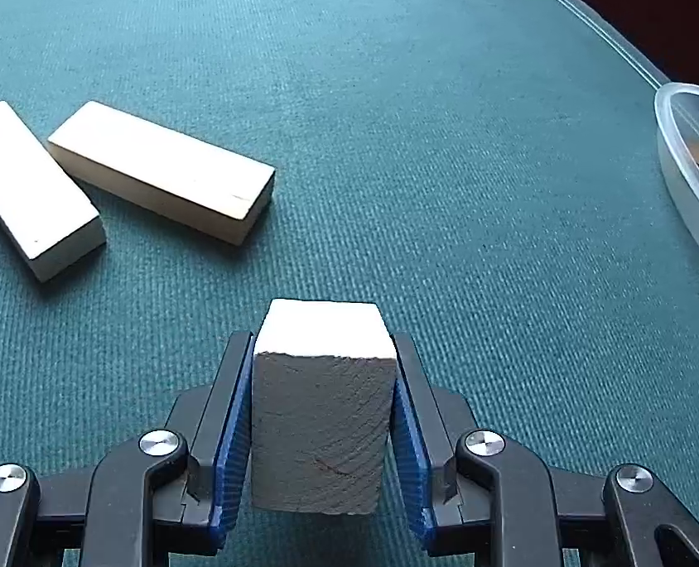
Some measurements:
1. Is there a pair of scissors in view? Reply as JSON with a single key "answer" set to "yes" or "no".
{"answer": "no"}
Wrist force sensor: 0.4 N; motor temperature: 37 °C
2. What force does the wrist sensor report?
0.4 N
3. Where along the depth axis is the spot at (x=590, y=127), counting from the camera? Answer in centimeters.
29.6 centimetres
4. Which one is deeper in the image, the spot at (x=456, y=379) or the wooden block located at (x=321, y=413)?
the spot at (x=456, y=379)
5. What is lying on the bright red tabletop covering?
The covering is teal, not red; wooden blocks are on it.
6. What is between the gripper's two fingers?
A pale wooden block is between the gripper's fingers.
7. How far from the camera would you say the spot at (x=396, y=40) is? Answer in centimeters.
29.9 centimetres
